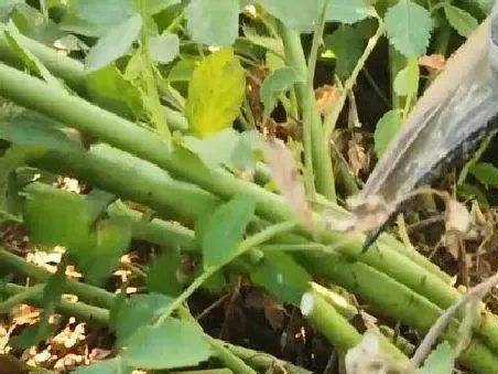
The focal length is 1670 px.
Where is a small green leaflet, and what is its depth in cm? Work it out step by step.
Location: (165, 345)
Endpoints: (119, 349), (206, 343)
Span in pixels = √((206 - 119)² + (349 - 343)²) = 87 px
Real span ≈ 2.3 cm
Depth = focal length · real span / span in pixels = 1670 · 2.3 / 87 = 44.1 cm
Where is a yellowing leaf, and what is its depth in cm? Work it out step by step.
Location: (215, 93)
Endpoints: (202, 136), (229, 49)
Span in pixels = √((229 - 202)² + (136 - 49)²) = 91 px
Real span ≈ 2.6 cm
Depth = focal length · real span / span in pixels = 1670 · 2.6 / 91 = 47.7 cm
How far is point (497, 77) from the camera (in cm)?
44.9
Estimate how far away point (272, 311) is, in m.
0.611
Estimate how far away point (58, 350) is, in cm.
66.7
